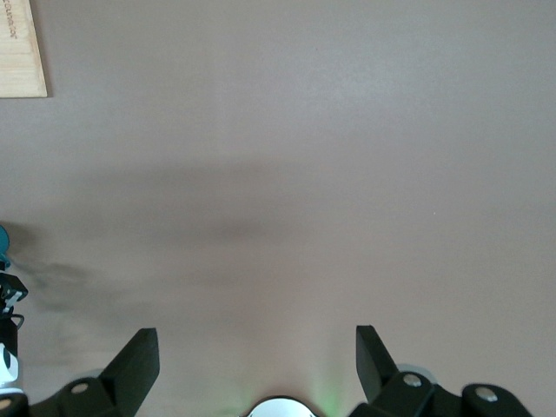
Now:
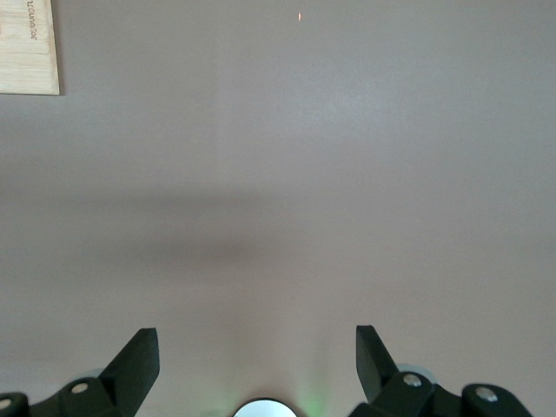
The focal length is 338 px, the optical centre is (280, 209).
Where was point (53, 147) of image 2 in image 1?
[46, 152]
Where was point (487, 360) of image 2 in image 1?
[510, 353]
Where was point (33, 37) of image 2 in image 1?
[13, 36]
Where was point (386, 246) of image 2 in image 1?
[401, 241]
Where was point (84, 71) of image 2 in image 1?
[71, 70]
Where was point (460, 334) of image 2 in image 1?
[481, 328]
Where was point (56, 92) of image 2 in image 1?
[44, 94]
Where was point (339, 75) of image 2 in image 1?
[345, 59]
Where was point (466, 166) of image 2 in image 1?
[488, 152]
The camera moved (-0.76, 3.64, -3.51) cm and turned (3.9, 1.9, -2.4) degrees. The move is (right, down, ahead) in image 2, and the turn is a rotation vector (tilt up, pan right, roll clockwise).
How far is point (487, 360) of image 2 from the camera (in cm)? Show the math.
Match in image 1: (510, 353)
Lens distortion: small
Without the rotation = (510, 353) rotated by (-3.9, -1.9, 2.4) degrees = (494, 387)
Disparity in y = 387 − 360 = 27 px
Pixels from centre = 387 − 209 = 178 px
Depth = (focal length × move down − pixels from centre × move ahead) ÷ disparity = (338 × 3.64 − 178 × (-3.51)) ÷ 27 = (1230.32 − (-624.78)) ÷ 27 = 1855.1 ÷ 27 = 68.7 cm
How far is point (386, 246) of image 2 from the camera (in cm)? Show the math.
Match in image 1: (401, 241)
Lens distortion: small
Without the rotation = (401, 241) rotated by (-3.9, -1.9, 2.4) degrees = (388, 269)
Disparity in y = 269 − 246 = 23 px
Pixels from centre = 269 − 209 = 60 px
Depth = (focal length × move down − pixels from centre × move ahead) ÷ disparity = (338 × 3.64 − 60 × (-3.51)) ÷ 23 = (1230.32 − (-210.6)) ÷ 23 = 1440.92 ÷ 23 = 62.6 cm
